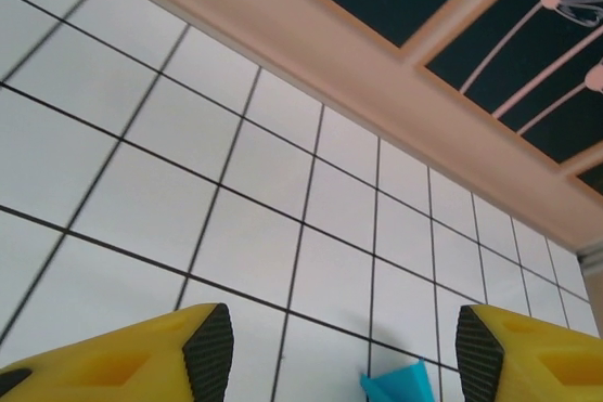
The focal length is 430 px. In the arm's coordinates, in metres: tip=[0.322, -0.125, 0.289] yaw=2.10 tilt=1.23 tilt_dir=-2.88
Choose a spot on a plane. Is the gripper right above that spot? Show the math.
Plane: at (405, 394)
Spot straight below the gripper: below the picture
Gap right in the picture ≈ 0.263 m
Gap up in the picture ≈ 0.057 m
Picture right, in the arm's axes = (cos(yaw), sin(yaw)) = (cos(2.10), sin(2.10)) = (-0.505, 0.863)
Picture up, in the arm's axes = (-sin(yaw), cos(yaw)) = (-0.863, -0.505)
Move = gap right · picture right + gap up · picture up = 0.263 · (-0.505, 0.863) + 0.057 · (-0.863, -0.505) = (-0.182, 0.198) m
New position = tip + move = (0.322, -0.125) + (-0.182, 0.198) = (0.140, 0.073) m
Length of the move = √((-0.182)² + 0.198²) = 0.269 m
Lined up (within 0.02 m)? 0.269 ≥ 0.02, so no
